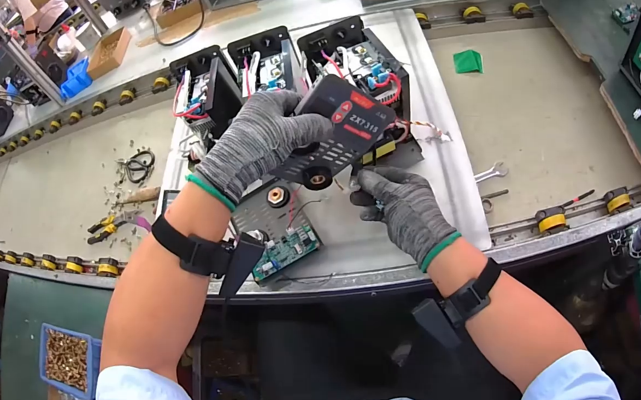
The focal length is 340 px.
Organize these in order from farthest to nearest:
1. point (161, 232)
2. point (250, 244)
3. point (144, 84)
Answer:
point (144, 84) > point (250, 244) > point (161, 232)

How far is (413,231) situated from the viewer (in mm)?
379

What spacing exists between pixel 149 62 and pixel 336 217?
796mm

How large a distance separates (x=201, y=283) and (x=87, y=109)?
3.298ft

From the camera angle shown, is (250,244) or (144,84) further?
(144,84)

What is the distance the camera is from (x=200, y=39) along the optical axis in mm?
859

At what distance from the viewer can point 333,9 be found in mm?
760

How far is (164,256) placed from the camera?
0.288m

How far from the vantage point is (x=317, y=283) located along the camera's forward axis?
0.480 m

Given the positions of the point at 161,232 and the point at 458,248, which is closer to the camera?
the point at 161,232

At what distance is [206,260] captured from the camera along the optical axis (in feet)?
1.022

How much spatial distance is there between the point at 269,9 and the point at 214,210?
75.5 cm

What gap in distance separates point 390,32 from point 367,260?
50.3 centimetres

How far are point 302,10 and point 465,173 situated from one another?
2.004ft

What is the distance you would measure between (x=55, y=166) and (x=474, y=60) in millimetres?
1372

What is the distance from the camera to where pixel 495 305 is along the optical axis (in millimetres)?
314

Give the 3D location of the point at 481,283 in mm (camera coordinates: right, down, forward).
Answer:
(173, 96, 328)

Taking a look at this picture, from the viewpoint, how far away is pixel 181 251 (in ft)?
0.967

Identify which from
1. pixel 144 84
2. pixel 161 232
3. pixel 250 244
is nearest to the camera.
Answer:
pixel 161 232

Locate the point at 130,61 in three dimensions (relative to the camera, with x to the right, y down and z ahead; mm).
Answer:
(-637, -436, 914)

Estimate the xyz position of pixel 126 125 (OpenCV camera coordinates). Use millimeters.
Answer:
(-602, -210, 895)

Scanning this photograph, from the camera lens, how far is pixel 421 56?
621mm
